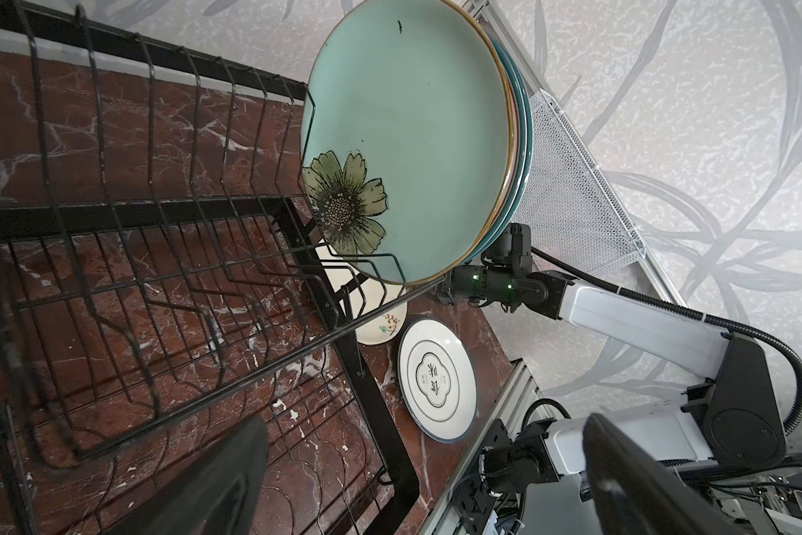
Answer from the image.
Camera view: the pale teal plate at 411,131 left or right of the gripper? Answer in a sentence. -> For alignment with the pale teal plate at 411,131, the direction of travel is left.
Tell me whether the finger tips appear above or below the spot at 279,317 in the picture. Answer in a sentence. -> In the picture, the finger tips are below the spot at 279,317.
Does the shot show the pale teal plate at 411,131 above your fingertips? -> Yes.
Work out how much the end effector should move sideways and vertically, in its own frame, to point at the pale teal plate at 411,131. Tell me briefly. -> Move the gripper 1.1 cm left and 5.4 cm up.
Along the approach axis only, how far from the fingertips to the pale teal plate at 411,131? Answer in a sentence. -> The approach depth from the fingertips to the pale teal plate at 411,131 is about 19.5 cm.
